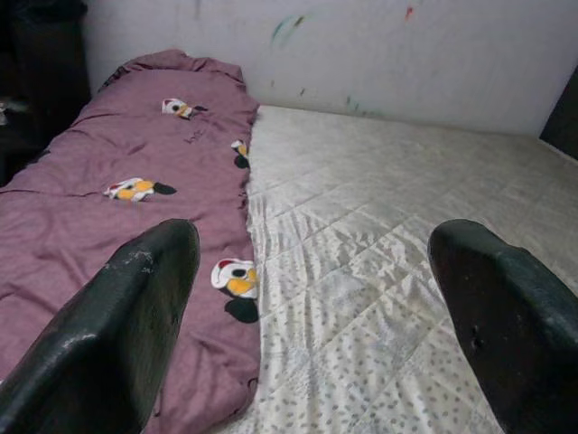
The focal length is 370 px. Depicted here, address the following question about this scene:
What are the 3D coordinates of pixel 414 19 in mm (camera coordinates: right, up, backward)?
(442, 709, -1312)

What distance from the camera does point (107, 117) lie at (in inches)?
40.09

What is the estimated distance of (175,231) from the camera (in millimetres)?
89

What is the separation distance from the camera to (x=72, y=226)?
2.063 feet

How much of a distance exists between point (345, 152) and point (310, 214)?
0.40 meters

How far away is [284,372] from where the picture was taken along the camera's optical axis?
18.84 inches

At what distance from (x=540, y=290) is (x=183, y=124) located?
3.606 ft

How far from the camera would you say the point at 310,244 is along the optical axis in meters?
0.72

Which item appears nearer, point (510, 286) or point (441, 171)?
point (510, 286)

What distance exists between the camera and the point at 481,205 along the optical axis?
967 mm

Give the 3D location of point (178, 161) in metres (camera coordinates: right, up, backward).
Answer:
(-0.272, 0.132, -0.880)

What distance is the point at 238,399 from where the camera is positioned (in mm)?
405

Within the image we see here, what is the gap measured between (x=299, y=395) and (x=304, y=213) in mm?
423

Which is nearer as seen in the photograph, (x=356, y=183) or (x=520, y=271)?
(x=520, y=271)

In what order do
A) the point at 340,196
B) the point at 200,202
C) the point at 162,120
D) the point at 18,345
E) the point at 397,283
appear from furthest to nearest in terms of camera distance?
the point at 162,120 > the point at 340,196 > the point at 200,202 > the point at 397,283 > the point at 18,345

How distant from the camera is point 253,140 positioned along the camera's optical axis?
111.1cm

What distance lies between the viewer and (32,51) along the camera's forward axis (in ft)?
3.37

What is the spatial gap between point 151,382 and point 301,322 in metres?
0.50

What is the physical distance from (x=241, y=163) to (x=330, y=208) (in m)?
0.25

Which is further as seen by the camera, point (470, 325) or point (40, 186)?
point (40, 186)

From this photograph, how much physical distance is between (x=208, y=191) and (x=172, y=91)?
0.56 metres

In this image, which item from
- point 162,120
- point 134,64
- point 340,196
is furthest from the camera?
point 134,64

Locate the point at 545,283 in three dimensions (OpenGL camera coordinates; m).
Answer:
(0.045, -0.012, -0.064)
